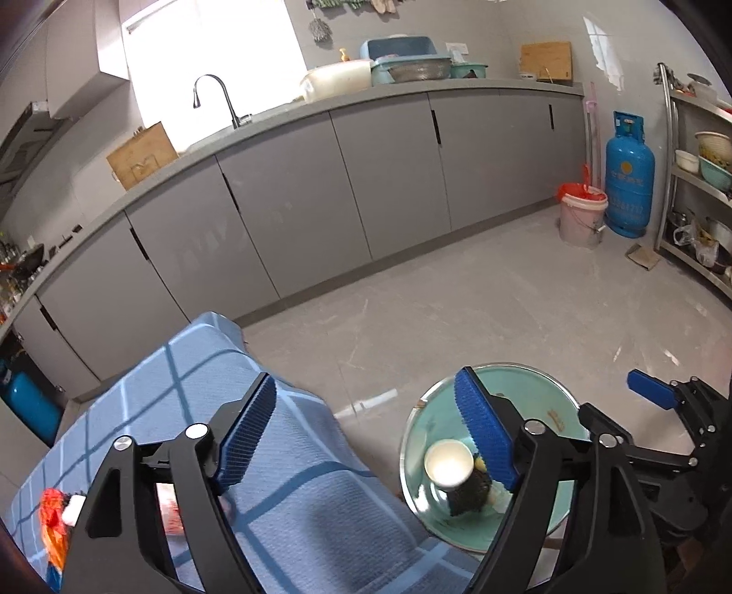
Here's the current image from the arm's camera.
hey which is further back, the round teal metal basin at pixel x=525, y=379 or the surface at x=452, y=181 surface at x=452, y=181
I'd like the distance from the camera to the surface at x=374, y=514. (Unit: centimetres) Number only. 15.3
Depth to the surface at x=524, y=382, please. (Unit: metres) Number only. 0.298
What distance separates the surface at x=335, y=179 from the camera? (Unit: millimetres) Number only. 989
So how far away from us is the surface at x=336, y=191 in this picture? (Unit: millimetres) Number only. 1017
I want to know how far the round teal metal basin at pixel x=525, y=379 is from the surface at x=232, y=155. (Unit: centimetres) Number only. 103.0
